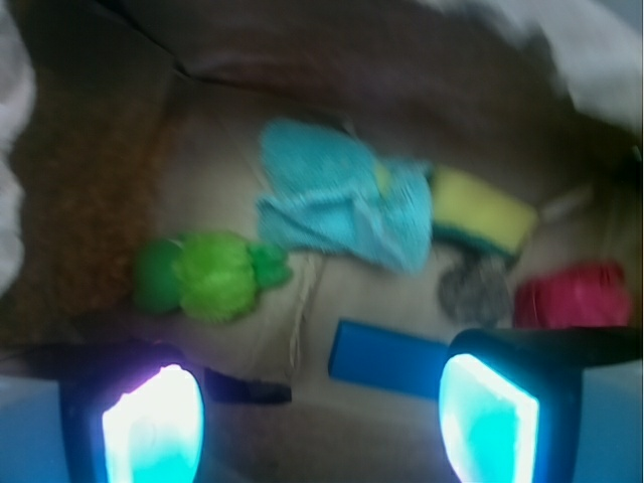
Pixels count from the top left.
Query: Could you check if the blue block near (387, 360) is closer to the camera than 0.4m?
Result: Yes
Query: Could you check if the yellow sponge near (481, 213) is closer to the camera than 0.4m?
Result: Yes
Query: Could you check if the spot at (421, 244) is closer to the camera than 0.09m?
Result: No
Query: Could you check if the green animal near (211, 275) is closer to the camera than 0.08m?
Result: No
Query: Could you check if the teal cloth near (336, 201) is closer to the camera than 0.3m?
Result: Yes
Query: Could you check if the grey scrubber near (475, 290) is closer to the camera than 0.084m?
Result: No
